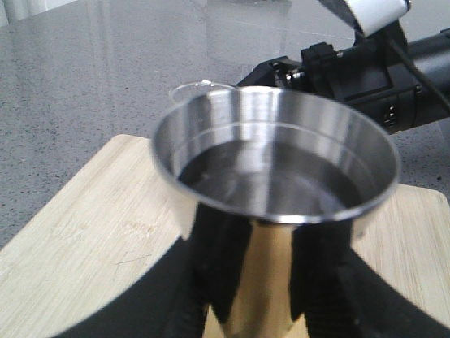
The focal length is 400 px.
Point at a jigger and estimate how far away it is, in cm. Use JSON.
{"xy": [279, 175], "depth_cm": 10.0}
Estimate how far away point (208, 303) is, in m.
0.093
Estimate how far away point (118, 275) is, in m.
0.224
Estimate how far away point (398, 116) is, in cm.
25.1
